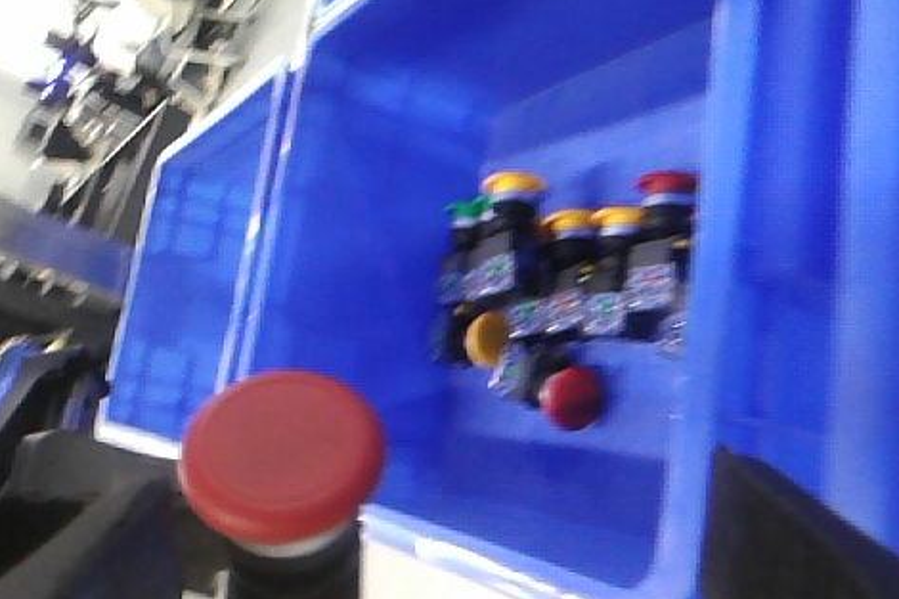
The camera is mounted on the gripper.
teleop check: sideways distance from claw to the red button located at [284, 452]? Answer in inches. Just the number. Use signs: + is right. -1
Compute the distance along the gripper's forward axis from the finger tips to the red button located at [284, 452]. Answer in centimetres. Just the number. 5
